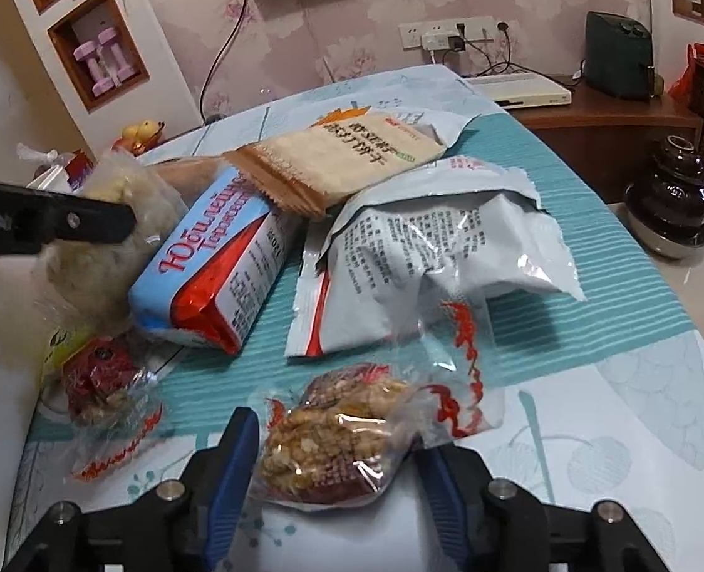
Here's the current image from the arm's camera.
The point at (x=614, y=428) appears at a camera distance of ten centimetres.
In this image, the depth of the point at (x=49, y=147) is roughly one hundred eighty-eight centimetres.
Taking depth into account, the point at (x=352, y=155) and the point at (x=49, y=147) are two hundred eighty centimetres apart.
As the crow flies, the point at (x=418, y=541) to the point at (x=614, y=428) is eight centimetres.
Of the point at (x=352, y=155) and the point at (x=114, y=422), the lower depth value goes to the point at (x=114, y=422).
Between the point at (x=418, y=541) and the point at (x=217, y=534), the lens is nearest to the point at (x=217, y=534).
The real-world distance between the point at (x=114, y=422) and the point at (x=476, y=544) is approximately sixteen centimetres.
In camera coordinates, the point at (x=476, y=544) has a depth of six centimetres.
